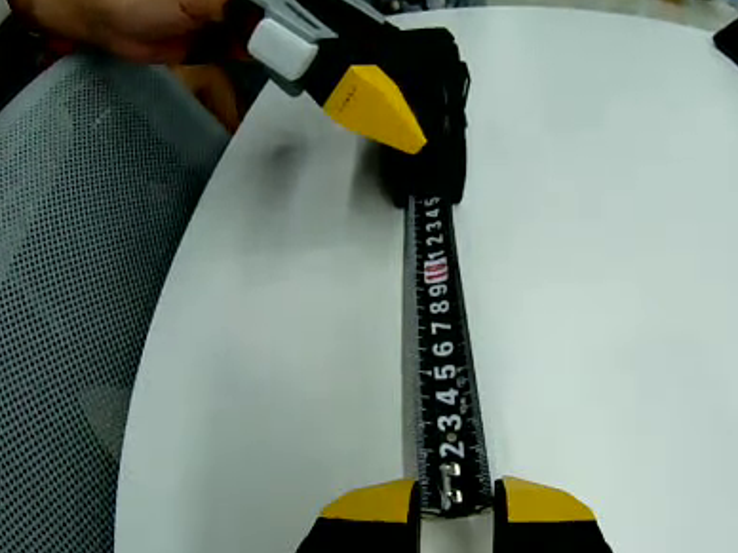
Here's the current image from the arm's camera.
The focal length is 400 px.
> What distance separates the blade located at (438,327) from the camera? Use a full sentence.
Along the camera's viewing axis, the blade located at (438,327) is 15.6 cm out.
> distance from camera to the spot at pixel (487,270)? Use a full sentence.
The image puts the spot at pixel (487,270) at a depth of 18.7 cm.
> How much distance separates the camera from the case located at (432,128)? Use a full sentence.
The distance from the camera to the case located at (432,128) is 19.4 cm.
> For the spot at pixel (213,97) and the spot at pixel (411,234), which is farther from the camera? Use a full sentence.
Of the pair the spot at pixel (213,97) and the spot at pixel (411,234), the one farther out is the spot at pixel (213,97).
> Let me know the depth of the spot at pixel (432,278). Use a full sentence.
The z-distance from the camera to the spot at pixel (432,278) is 17.6 cm.
